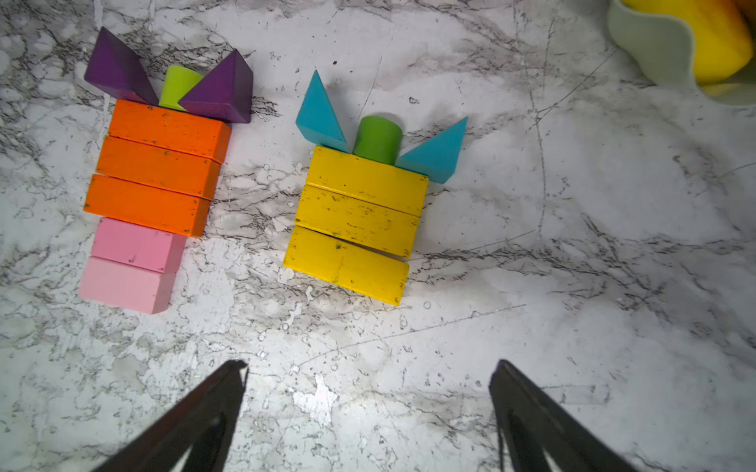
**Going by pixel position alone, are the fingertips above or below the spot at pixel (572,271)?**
below

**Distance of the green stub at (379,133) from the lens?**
approximately 203 mm

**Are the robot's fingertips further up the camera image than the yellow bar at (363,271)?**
no

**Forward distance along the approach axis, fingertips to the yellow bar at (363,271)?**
approximately 100 mm

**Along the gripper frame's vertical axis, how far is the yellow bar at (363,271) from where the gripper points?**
down 25 mm

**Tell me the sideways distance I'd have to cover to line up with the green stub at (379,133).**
right 6 mm

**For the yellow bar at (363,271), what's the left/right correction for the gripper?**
left 6 mm

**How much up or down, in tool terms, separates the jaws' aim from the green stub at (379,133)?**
up 59 mm

